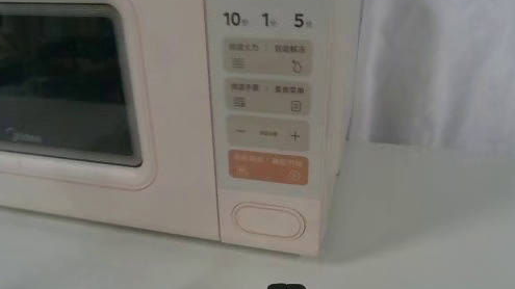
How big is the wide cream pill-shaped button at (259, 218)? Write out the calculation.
Actual span ~ 5.7 cm
Opposite edges: (232, 214), (304, 226)
Span in pixels = sqrt((304 - 232)**2 + (226 - 214)**2) = 73 px
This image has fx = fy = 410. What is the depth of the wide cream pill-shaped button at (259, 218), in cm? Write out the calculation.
Distance from the camera = focal length * actual span / span in pixels = 410 * 5.7 / 73 = 32.0 cm
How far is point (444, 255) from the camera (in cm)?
34.2
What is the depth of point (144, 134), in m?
0.31
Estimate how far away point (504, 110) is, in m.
0.56
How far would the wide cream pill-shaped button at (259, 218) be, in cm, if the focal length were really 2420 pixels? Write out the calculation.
Distance from the camera = focal length * actual span / span in pixels = 2420 * 5.7 / 73 = 189.0 cm
